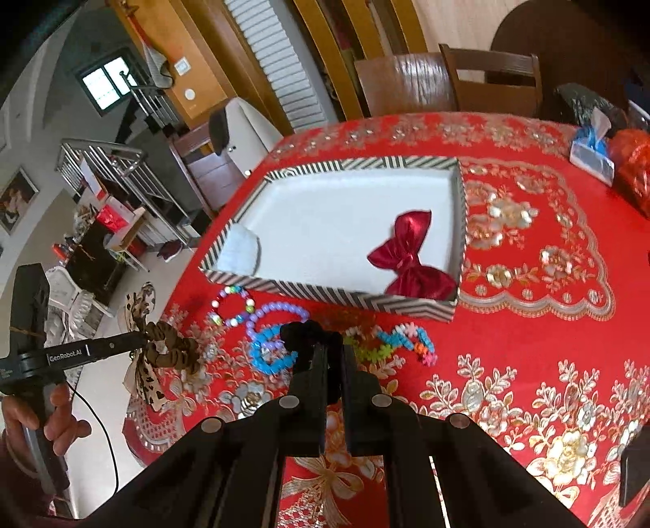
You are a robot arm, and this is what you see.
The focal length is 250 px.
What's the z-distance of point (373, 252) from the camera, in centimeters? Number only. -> 26.9
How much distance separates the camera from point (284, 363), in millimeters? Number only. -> 228
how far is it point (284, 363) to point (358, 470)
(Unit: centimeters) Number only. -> 11.9
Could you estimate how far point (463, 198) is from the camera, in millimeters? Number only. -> 240
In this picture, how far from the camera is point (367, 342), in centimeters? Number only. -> 22.1
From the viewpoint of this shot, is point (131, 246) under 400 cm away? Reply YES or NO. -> YES.
